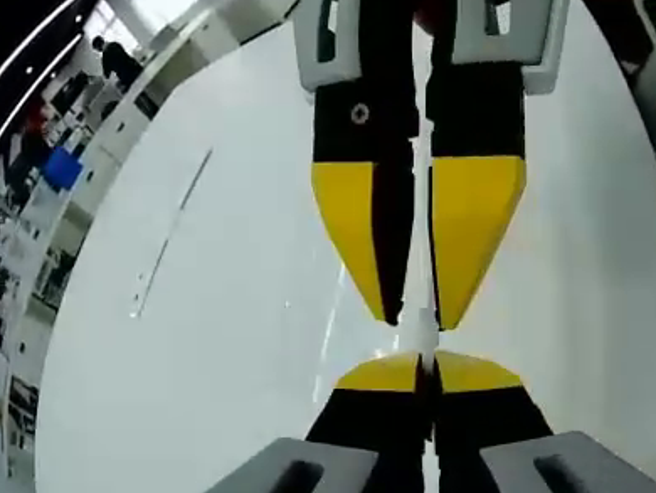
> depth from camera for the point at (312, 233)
roughly 33.0 centimetres
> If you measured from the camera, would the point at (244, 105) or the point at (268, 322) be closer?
the point at (268, 322)
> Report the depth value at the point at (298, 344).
roughly 27.9 centimetres
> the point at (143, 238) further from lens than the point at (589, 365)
yep
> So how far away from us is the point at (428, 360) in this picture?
roughly 10.6 centimetres
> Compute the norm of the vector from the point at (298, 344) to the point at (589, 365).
roughly 20.7 centimetres
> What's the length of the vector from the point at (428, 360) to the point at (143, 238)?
roughly 59.8 centimetres
